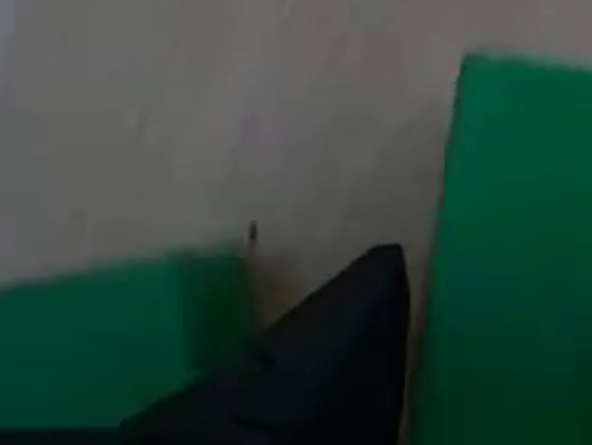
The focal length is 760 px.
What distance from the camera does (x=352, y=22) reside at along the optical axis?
126 mm

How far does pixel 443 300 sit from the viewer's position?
0.296 ft

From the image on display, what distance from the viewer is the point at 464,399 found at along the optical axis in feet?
0.292

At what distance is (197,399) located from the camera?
69mm

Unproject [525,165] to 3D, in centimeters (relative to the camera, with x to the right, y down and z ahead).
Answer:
(2.8, -0.7, 8.8)

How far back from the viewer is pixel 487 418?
0.088 metres

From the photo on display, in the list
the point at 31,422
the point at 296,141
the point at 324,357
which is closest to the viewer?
the point at 324,357

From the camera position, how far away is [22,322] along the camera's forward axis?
0.340 ft

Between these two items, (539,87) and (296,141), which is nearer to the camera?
(539,87)

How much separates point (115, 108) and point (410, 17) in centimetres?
5.1

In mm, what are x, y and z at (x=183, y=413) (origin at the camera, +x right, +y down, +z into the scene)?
(-9, 15, 67)

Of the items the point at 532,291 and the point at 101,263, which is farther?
the point at 101,263

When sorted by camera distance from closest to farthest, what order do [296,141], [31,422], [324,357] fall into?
[324,357], [31,422], [296,141]

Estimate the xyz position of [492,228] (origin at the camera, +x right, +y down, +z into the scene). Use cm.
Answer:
(2.4, 0.1, 8.9)

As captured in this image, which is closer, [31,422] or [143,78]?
[31,422]

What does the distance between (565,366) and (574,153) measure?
0.025m

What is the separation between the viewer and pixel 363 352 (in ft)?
0.266

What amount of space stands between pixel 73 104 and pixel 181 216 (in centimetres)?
2.6

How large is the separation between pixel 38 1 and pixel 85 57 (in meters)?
0.013

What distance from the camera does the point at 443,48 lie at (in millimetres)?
122

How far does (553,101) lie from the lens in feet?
0.288

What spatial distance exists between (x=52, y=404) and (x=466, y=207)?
0.183 feet
